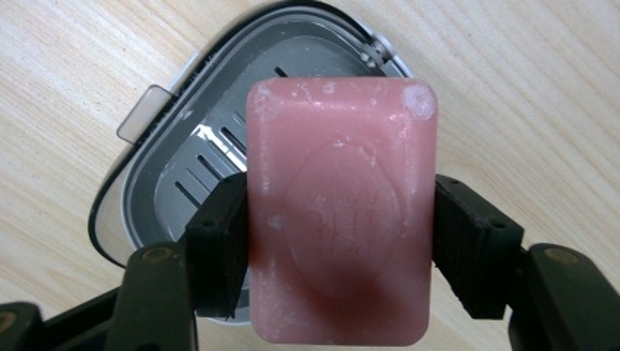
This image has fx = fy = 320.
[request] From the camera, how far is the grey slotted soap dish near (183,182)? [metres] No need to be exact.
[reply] ~0.15 m
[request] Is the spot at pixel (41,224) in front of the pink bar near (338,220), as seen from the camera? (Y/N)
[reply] N
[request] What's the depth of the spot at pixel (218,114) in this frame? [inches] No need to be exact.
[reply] ~6 in
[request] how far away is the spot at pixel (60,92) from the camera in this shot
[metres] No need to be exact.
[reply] ~0.16 m
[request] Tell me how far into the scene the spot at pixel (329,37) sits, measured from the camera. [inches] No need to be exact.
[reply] ~6 in
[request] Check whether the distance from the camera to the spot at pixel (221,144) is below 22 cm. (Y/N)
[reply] Y
